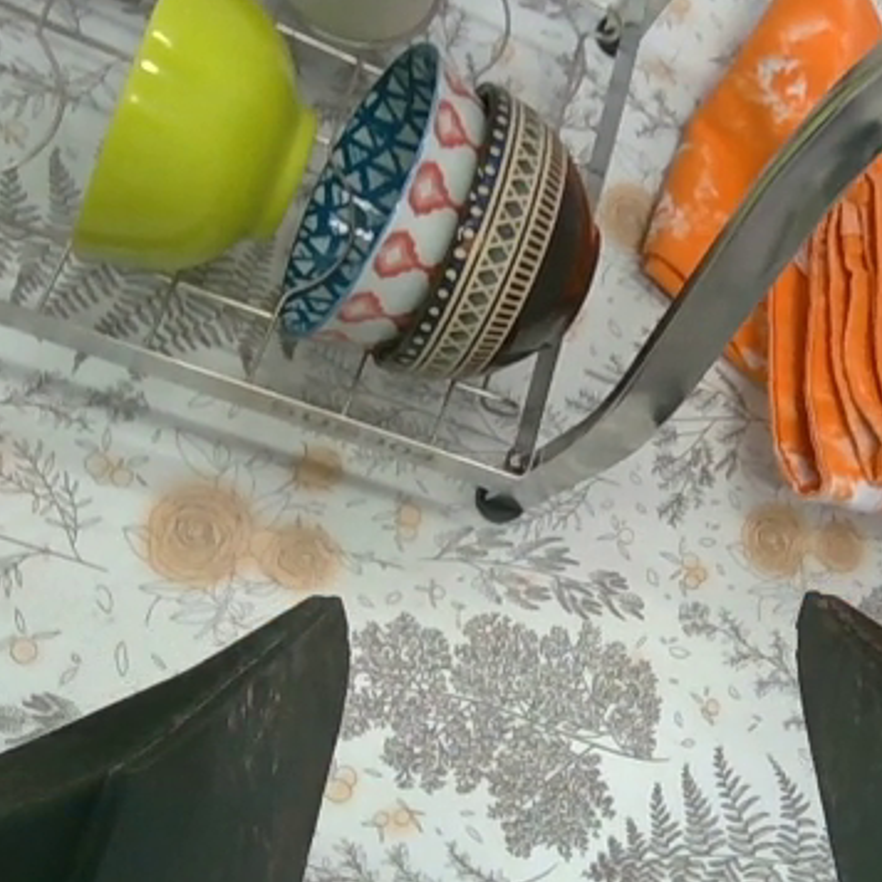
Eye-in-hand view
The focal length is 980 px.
Along the approach direction, how far must the gripper still advance to reach the patterned bowl located at [372, 239]? I need it in cm.
Answer: 18.4 centimeters
Along the approach direction, how far must the gripper still advance to reach the blue bowl located at [362, 182]? I need it in cm.
Answer: 20.6 centimeters
What lateral offset do the fingertips have to make up to be aligned with the blue bowl located at [362, 182]? I need it in cm.
Answer: left by 7.2 centimeters
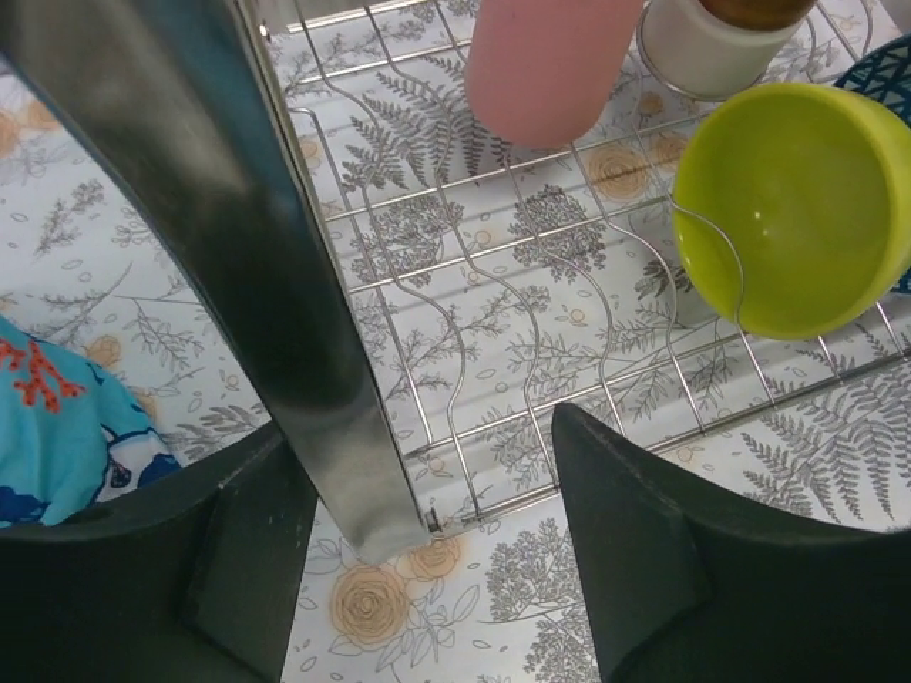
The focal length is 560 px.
Along the approach direction, how far must the gripper still advance to reach the lime bowl located at [799, 167]? I need it in cm.
Answer: 14.8 centimeters
Along the approach direction, how far must the gripper still advance to reach the blue patterned bowl located at [880, 77]? I need it in cm.
Answer: 19.1 centimeters
What lateral offset do the fingertips have to make up to be aligned with the lime bowl located at [799, 167]? I need it in cm.
Answer: right by 16.6 centimeters
